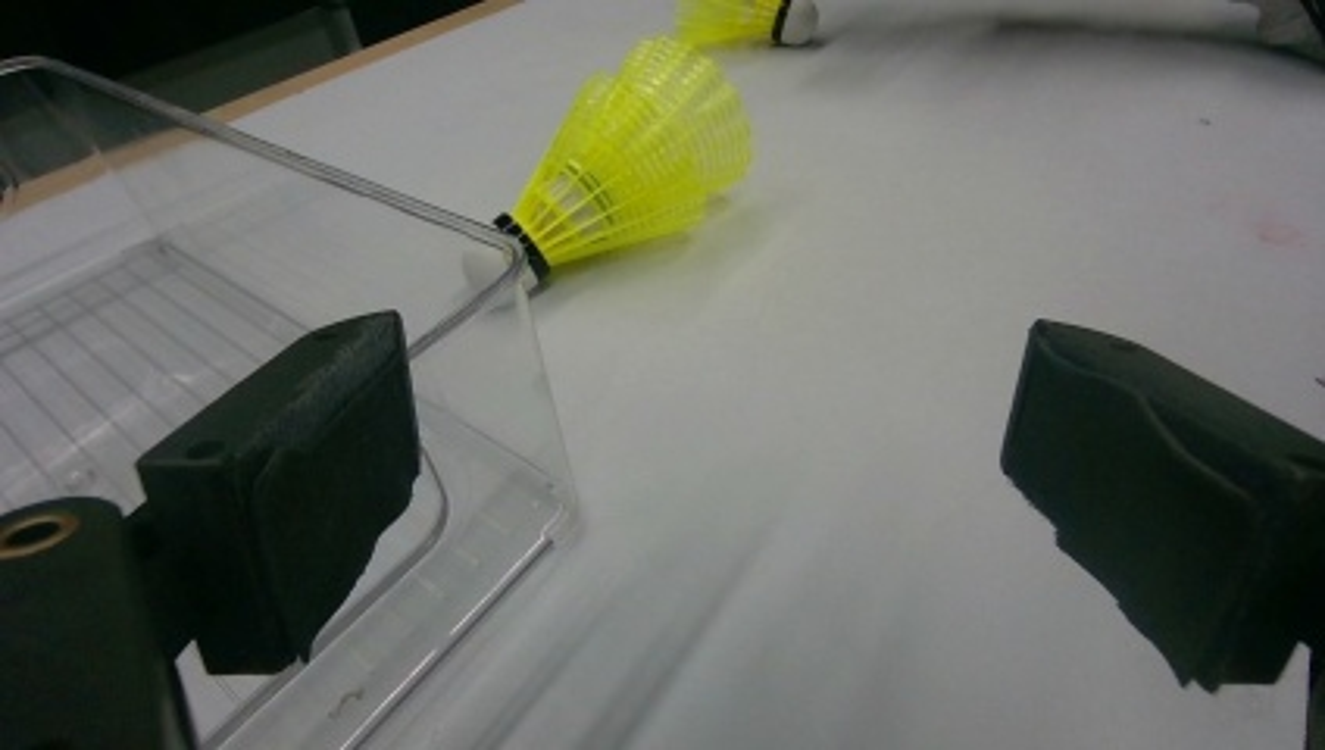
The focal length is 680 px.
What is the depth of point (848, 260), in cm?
24.7
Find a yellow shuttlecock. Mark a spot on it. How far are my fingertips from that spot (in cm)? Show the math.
Where the fingertips would meet: pixel (722, 387), depth ≈ 11.2 cm
Yellow shuttlecock: pixel (679, 79), depth ≈ 25.0 cm
Forward = object depth − fingertip depth = 25.0 − 11.2 = 13.8 cm
Right of the fingertips ≈ -0.4 cm
Down from the fingertips ≈ -11.1 cm
Total distance = √(forward² + right² + down²) = √(13.8² + (-0.4)² + (-11.1)²) = 17.7 cm
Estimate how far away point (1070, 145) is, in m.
0.297
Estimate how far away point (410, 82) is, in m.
0.420
